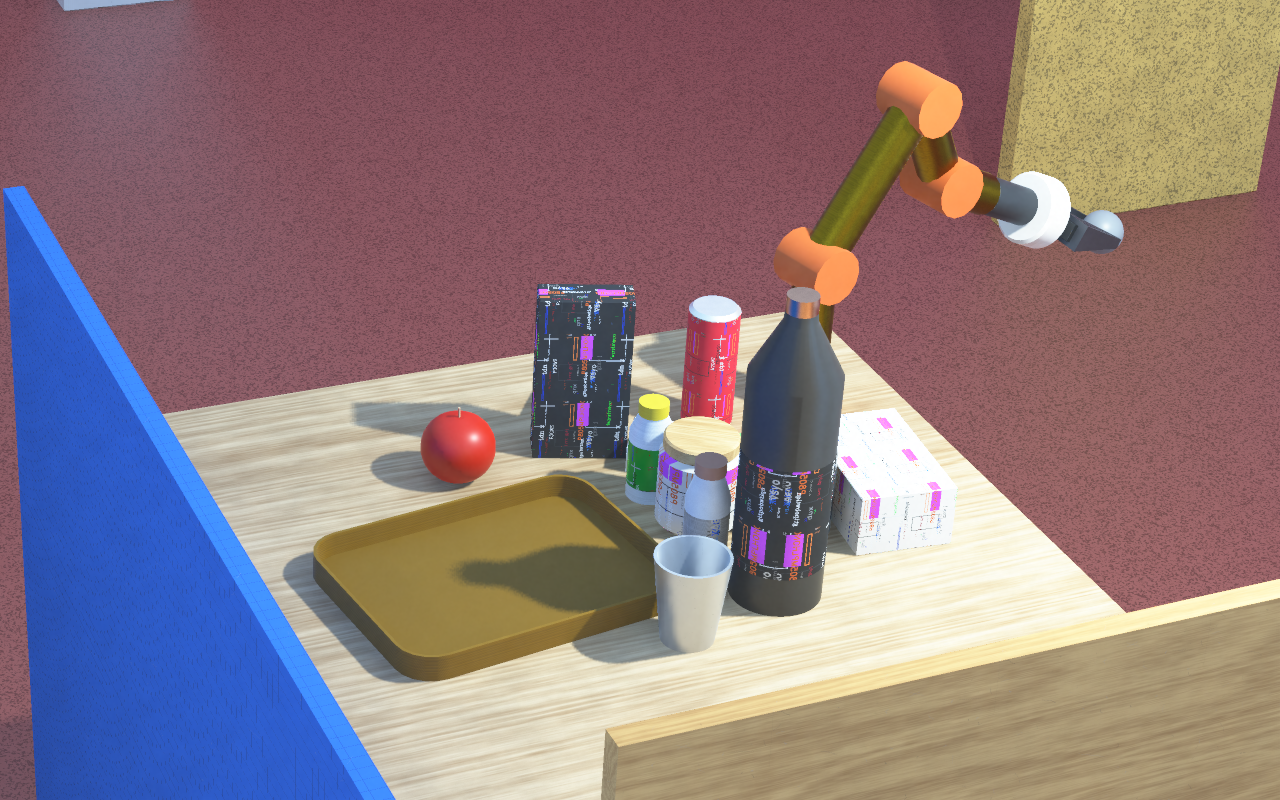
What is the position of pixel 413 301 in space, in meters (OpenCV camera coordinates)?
(-0.378, -0.164, 4.778)

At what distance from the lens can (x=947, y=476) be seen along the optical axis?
2.746 metres

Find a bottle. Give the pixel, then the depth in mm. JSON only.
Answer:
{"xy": [646, 448], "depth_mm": 2758}

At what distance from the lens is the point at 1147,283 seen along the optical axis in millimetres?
5001

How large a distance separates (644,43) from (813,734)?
4087 millimetres

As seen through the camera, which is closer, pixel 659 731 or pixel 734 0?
pixel 659 731

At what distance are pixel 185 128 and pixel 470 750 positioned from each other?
10.127 feet

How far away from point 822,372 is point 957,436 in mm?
1999

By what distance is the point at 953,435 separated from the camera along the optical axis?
4494 millimetres

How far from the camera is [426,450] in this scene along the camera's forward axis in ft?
9.107

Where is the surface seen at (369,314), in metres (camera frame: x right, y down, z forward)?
(-0.447, -0.141, 4.728)

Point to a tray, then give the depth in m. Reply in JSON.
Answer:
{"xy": [490, 576], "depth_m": 2.657}

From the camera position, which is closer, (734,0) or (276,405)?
(276,405)

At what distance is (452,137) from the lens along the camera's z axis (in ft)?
17.584

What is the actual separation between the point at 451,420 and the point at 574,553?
190 mm

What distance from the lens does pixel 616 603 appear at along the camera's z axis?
2589mm

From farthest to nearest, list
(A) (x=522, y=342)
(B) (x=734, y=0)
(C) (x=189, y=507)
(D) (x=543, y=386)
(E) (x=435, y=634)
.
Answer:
(B) (x=734, y=0), (A) (x=522, y=342), (D) (x=543, y=386), (E) (x=435, y=634), (C) (x=189, y=507)

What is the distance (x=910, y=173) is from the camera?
2.967 meters

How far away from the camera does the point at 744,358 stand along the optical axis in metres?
3.062
